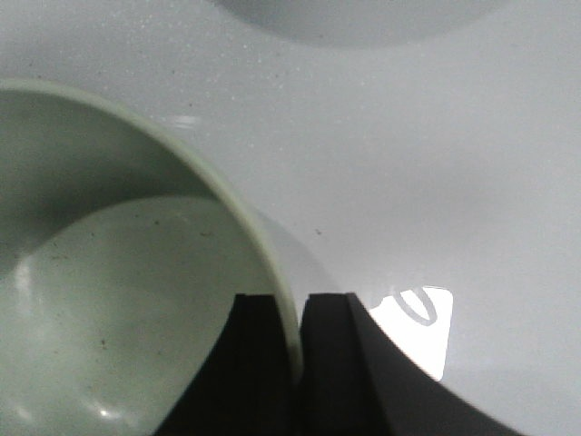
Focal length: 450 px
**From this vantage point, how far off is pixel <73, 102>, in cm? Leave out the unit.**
12.9

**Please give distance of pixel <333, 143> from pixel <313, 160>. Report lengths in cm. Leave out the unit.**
0.9

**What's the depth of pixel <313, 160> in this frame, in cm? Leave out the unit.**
16.1

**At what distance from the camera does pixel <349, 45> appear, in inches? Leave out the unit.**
6.1

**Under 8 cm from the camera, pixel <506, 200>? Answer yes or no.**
no

